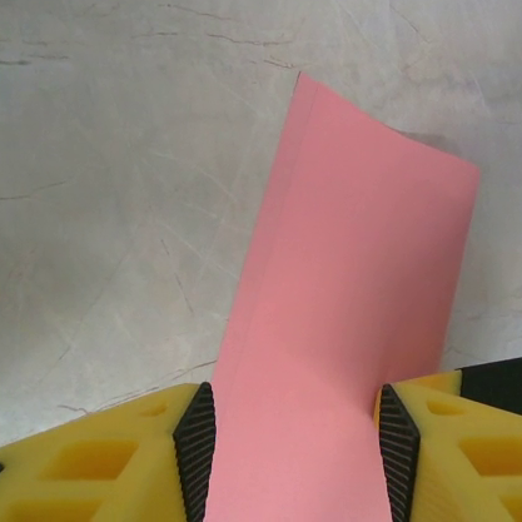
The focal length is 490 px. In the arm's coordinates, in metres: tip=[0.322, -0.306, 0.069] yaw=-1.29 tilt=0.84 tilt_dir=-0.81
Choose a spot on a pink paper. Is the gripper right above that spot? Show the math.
Pink paper: at (342, 308)
Spot straight below the gripper: (162, 345)
Error right in the image ≈ 0.069 m
Error up in the image ≈ -0.004 m
Image right, in the arm's axes = (cos(yaw), sin(yaw)) = (cos(-1.29), sin(-1.29)) = (0.277, -0.961)
Image up, in the arm's axes = (-sin(yaw), cos(yaw)) = (0.961, 0.277)
Move = error right × image right + error up × image up = 0.069 × (0.277, -0.961) + (-0.004) × (0.961, 0.277) = (0.015, -0.067) m
Goal = tip + move = (0.322, -0.306) + (0.015, -0.067) = (0.337, -0.373) m
Length of the move = √(0.015² + (-0.067)²) = 0.069 m
Lined up (within 0.02 m)? 0.069 ≥ 0.02, so no
